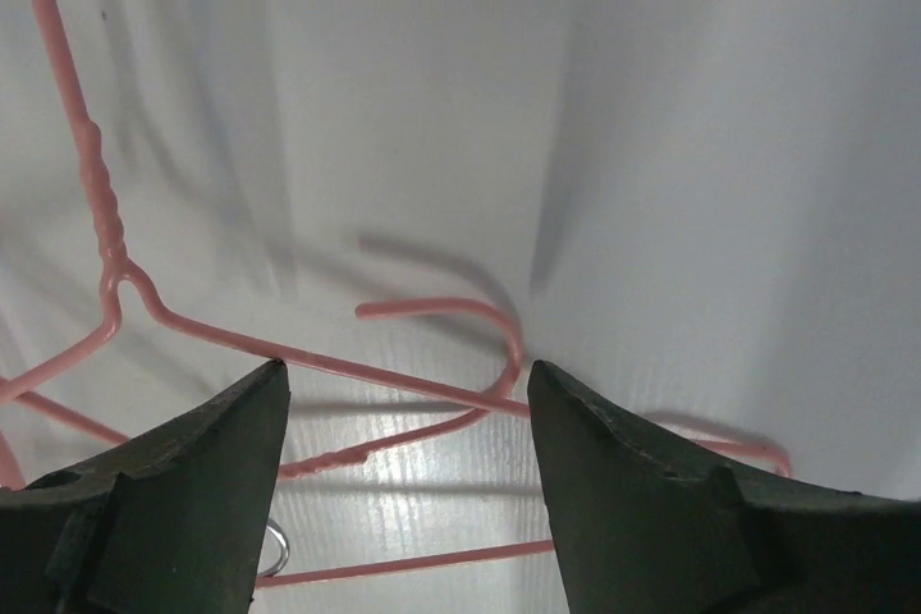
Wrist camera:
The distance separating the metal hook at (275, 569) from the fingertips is 5.3 inches.
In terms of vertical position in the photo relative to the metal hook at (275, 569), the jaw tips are further up.
